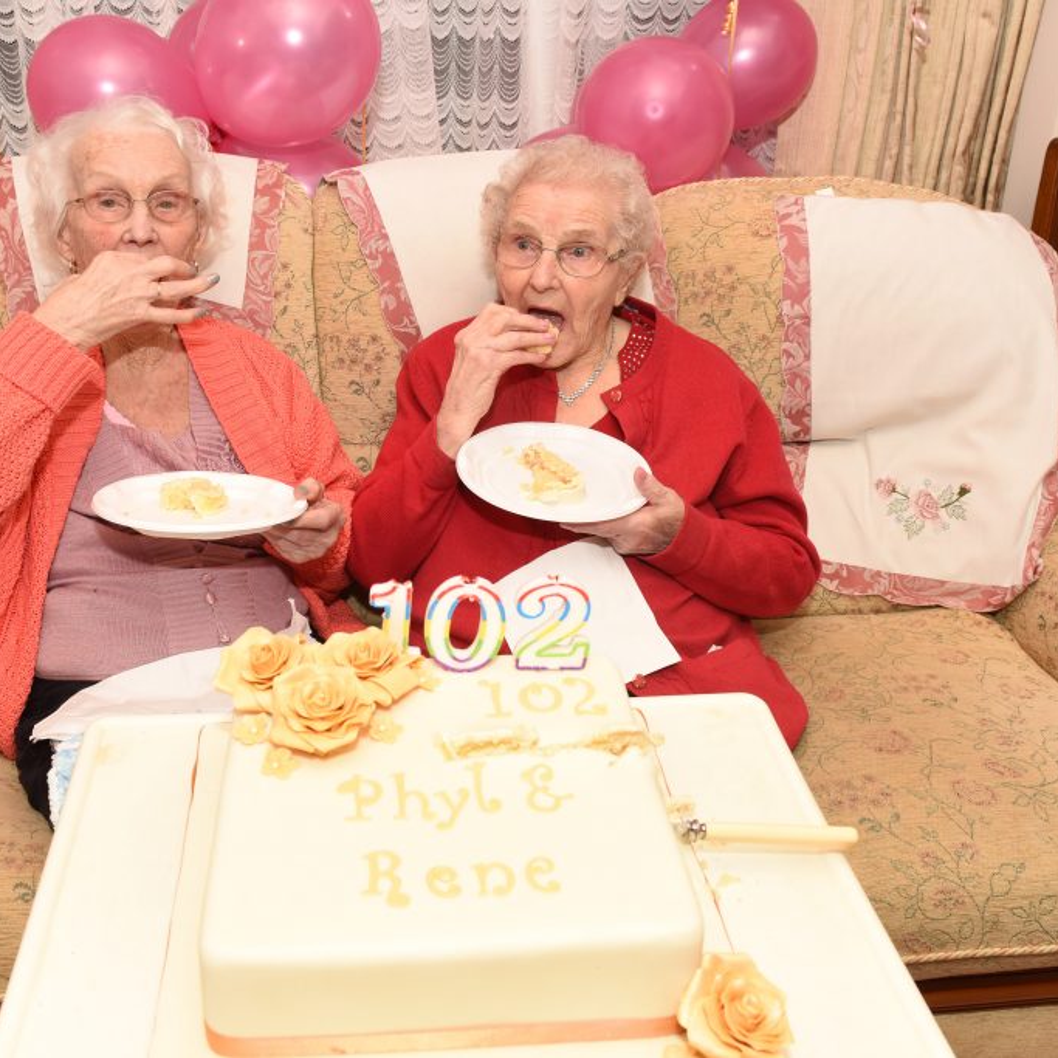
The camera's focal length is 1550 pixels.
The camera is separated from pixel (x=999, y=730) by 1.75 metres.
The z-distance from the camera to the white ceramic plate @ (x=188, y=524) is 1.54 metres.
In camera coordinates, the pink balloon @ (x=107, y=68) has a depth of 2.11 metres.
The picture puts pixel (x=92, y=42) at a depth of 2.11 metres.
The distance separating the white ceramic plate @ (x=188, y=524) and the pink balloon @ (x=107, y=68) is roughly 0.86 metres.
